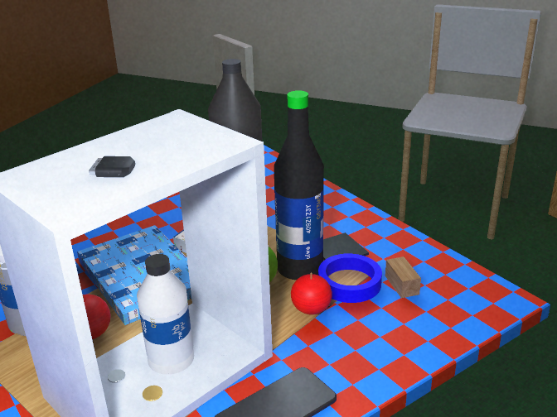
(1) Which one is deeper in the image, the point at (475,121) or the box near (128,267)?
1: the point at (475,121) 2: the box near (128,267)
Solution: 1
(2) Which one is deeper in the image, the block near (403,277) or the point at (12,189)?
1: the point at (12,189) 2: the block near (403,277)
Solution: 2
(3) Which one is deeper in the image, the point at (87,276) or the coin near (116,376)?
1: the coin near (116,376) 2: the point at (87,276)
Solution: 2
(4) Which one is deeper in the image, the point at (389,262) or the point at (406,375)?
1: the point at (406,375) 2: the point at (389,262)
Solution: 2
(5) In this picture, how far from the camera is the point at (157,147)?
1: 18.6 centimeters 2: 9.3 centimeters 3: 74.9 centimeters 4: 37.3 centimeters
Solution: 3
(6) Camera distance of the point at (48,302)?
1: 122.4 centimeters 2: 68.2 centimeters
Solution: 2
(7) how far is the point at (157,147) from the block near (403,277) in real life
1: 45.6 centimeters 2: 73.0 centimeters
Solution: 1
